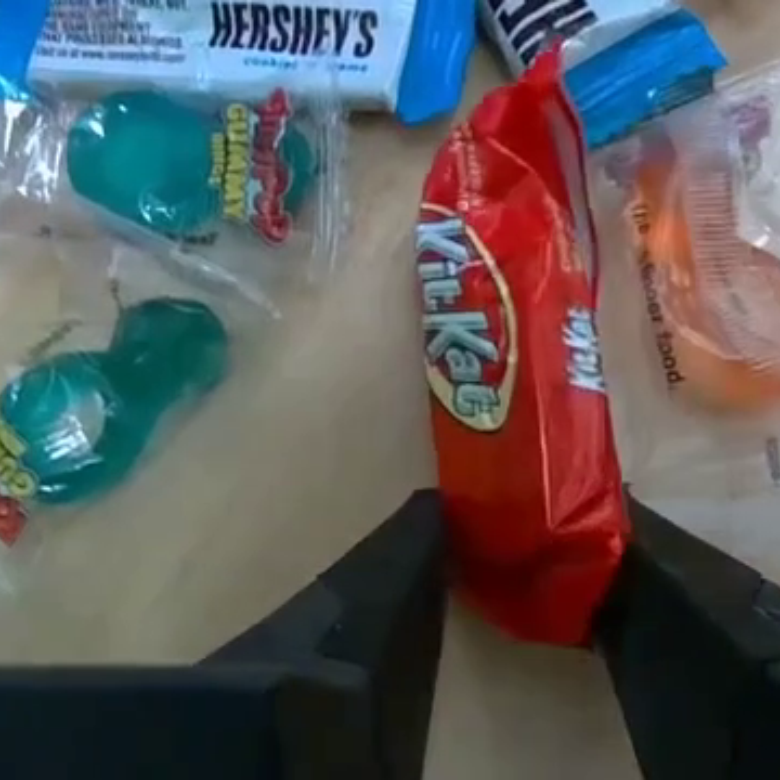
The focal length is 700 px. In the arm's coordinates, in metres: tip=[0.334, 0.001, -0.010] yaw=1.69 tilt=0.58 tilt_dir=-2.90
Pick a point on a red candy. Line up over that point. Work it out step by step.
Red candy: pixel (518, 378)
Spot straight below the gripper: (519, 519)
Error right in the image ≈ 0.000 m
Error up in the image ≈ 0.016 m
Image right, in the arm's axes = (cos(yaw), sin(yaw)) = (cos(1.69), sin(1.69)) = (-0.119, 0.993)
Image up, in the arm's axes = (-sin(yaw), cos(yaw)) = (-0.993, -0.119)
Move = error right × image right + error up × image up = 0.000 × (-0.119, 0.993) + 0.016 × (-0.993, -0.119) = (-0.016, -0.002) m
Target = tip + move = (0.334, 0.001) + (-0.016, -0.002) = (0.318, -0.001) m
Length of the move = √((-0.016)² + (-0.002)²) = 0.016 m
Already lined up (within 0.02 m)? 0.016 < 0.02, so yes
